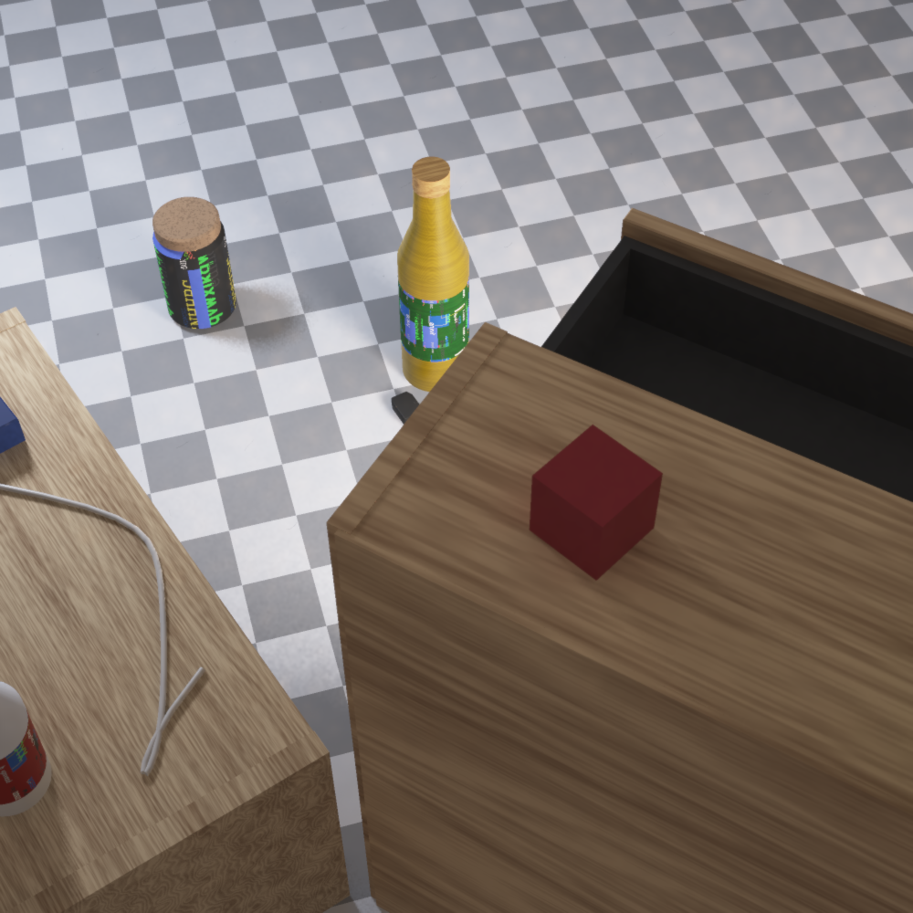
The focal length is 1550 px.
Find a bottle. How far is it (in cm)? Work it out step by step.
Pixel: (432, 279)
Edges: (398, 273), (468, 273)
Size in pixels = 468 - 398 = 70 px
Real size ≈ 5.8 cm
Depth = focal length · real size / size in pixels = 1550 · 5.8 / 70 = 128.4 cm
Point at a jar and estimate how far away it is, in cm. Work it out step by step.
Pixel: (194, 262)
Edges: (180, 197), (208, 327)
Size in pixels = √((208 - 180)² + (327 - 197)²) = 133 px
Real size ≈ 12.1 cm
Depth = focal length · real size / size in pixels = 1550 · 12.1 / 133 = 141.0 cm
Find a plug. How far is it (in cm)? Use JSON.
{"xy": [404, 405], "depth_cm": 134.9}
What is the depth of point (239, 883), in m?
0.964
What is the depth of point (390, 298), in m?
1.446
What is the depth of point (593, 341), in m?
0.905
